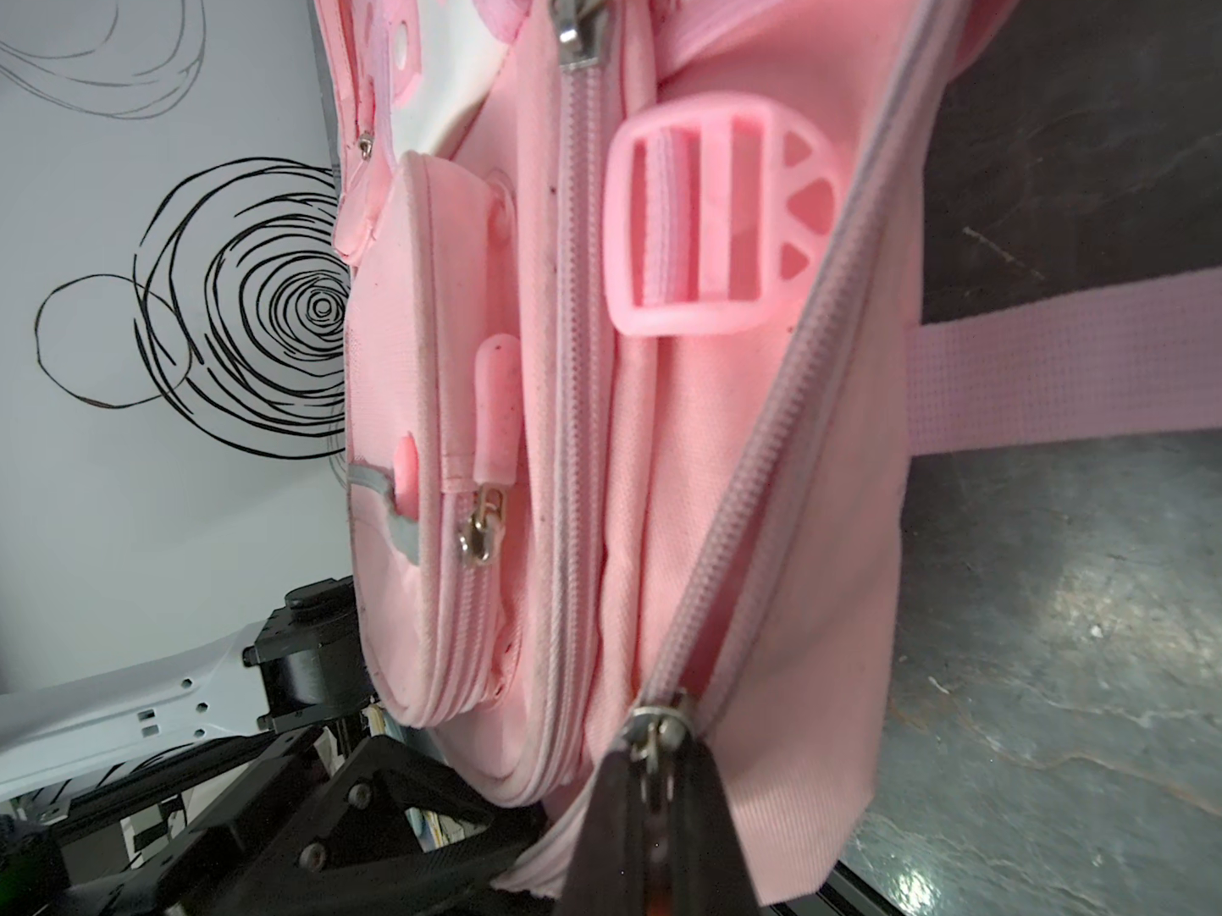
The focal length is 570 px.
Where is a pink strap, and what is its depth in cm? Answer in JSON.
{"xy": [1182, 333], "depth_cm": 12.2}
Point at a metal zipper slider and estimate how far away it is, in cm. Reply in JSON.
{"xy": [578, 4], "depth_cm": 7.4}
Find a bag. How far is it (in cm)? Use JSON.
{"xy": [651, 382], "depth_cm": 9.0}
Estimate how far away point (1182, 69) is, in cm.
11.5
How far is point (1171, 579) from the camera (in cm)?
13.0
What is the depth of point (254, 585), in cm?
68.4
